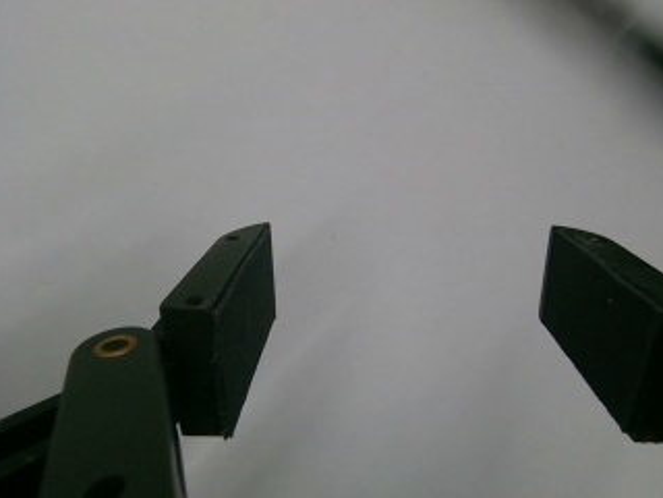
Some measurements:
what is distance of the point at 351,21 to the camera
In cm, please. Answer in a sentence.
The point at 351,21 is at a depth of 26.4 centimeters.
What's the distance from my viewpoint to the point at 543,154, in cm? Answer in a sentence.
The camera sees the point at 543,154 at a depth of 24.5 centimeters.
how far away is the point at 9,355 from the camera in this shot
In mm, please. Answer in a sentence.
From where the picture was taken, the point at 9,355 is about 148 millimeters away.
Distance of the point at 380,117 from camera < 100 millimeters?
no
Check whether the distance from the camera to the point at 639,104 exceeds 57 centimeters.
no
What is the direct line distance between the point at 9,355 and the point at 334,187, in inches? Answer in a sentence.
The direct distance between the point at 9,355 and the point at 334,187 works out to 5.2 inches.
